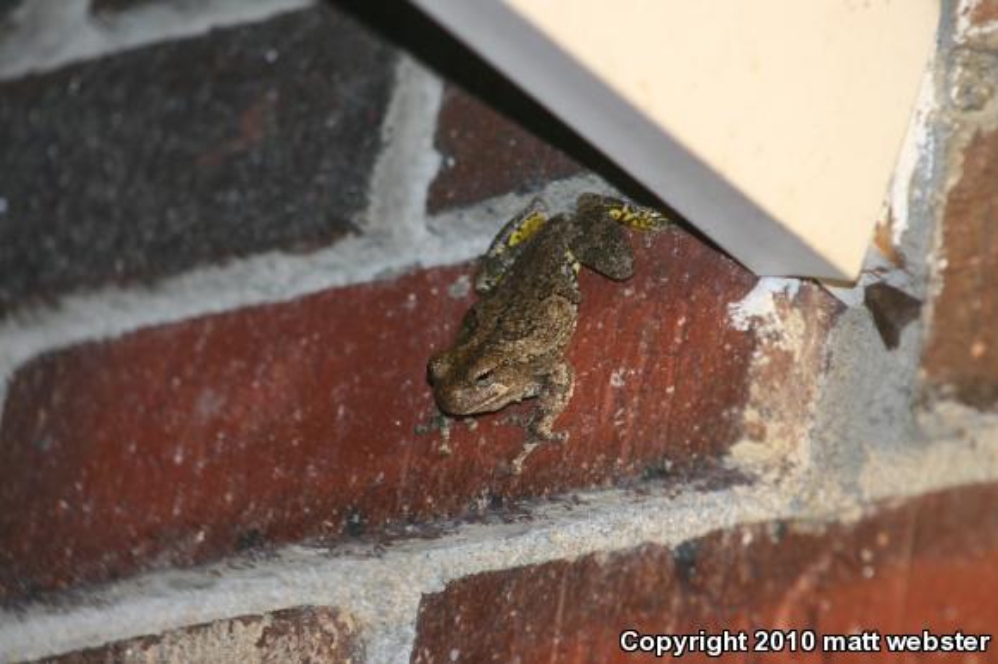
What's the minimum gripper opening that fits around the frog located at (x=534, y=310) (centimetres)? 2.4 centimetres
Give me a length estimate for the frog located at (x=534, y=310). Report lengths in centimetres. 5.4 centimetres
